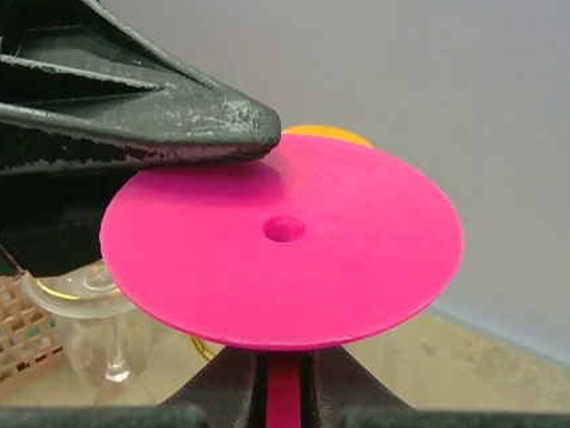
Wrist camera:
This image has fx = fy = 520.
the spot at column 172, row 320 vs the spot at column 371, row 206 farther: the spot at column 371, row 206
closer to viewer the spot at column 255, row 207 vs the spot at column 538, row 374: the spot at column 255, row 207
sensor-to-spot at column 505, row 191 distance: 26 in
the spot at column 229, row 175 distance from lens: 5 in
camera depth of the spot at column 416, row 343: 28 in
